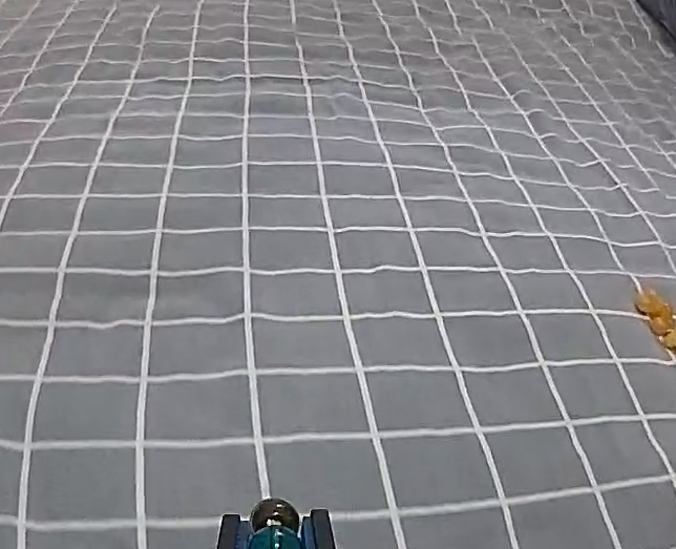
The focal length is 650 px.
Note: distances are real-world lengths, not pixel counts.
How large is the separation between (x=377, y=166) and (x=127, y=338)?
225 millimetres

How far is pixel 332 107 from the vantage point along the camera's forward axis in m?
0.508

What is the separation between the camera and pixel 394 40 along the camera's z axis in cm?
64.2

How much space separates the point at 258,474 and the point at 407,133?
0.323m

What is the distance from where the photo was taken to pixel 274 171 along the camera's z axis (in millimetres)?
424

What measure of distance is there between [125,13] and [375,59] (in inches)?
10.54

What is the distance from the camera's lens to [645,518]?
25.8 centimetres

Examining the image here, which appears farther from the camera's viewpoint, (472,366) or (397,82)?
(397,82)

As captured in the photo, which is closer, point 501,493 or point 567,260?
point 501,493

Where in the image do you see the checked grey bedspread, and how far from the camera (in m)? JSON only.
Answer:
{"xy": [173, 169], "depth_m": 0.411}

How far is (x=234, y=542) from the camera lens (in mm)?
105

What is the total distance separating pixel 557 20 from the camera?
2.619 ft

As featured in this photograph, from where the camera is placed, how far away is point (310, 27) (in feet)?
2.086

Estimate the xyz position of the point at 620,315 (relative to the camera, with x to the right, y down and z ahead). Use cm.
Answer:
(16.9, 1.9, 36.0)

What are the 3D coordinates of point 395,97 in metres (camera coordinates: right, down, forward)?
(0.051, -0.154, 0.543)

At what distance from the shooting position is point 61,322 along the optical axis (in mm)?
296

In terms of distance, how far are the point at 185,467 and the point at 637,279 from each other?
0.308 metres

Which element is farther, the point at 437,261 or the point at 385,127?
the point at 385,127
